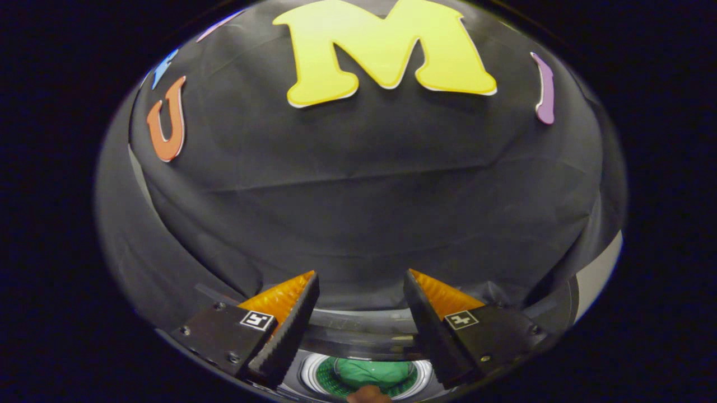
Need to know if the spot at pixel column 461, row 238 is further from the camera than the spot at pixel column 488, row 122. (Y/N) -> Y
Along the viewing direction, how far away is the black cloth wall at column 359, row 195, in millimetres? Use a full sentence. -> The distance from the camera to the black cloth wall at column 359, row 195 comes out to 395 millimetres.
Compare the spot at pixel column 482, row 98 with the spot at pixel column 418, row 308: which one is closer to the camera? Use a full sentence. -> Between the spot at pixel column 482, row 98 and the spot at pixel column 418, row 308, the one that comes first in depth is the spot at pixel column 418, row 308.
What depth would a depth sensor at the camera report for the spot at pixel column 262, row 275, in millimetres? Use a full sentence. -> The image puts the spot at pixel column 262, row 275 at a depth of 760 millimetres.
